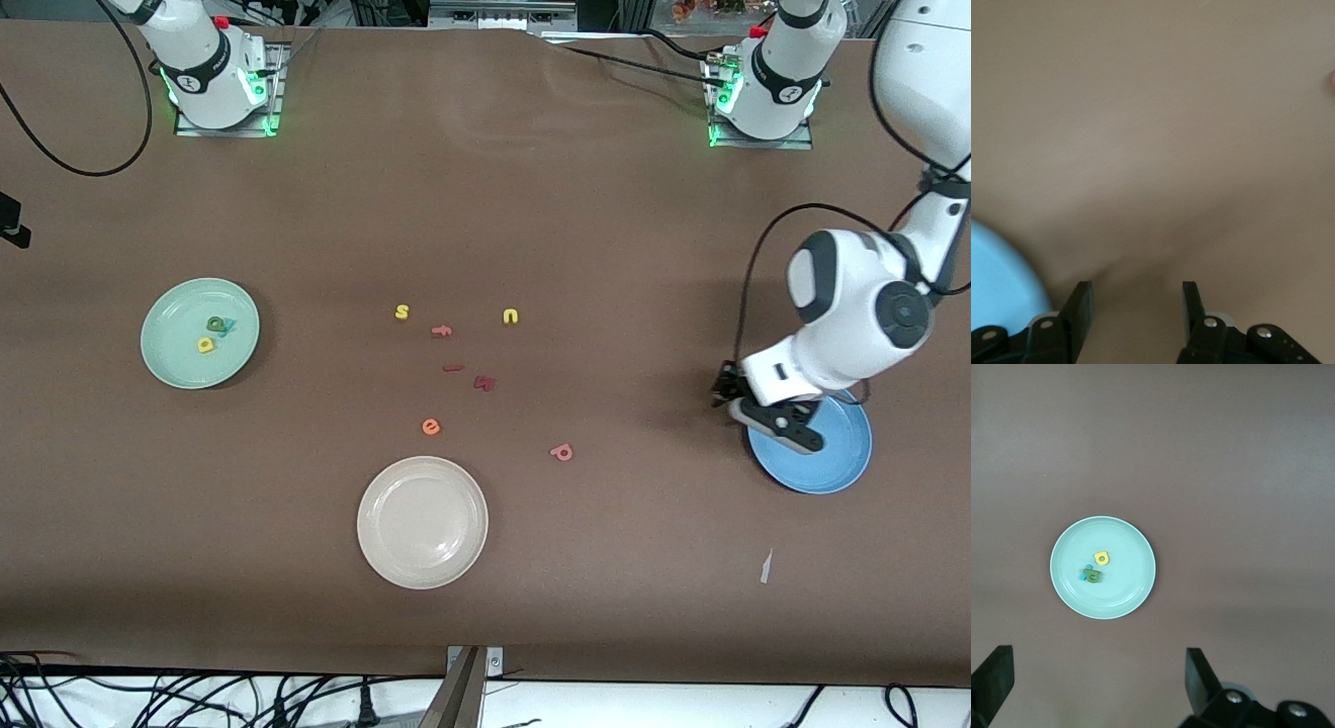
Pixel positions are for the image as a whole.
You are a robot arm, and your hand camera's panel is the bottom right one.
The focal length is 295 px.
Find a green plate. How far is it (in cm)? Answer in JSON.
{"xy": [1067, 591], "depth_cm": 57.6}
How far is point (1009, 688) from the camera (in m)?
0.142
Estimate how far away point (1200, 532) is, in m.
0.552
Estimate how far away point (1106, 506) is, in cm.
55.5
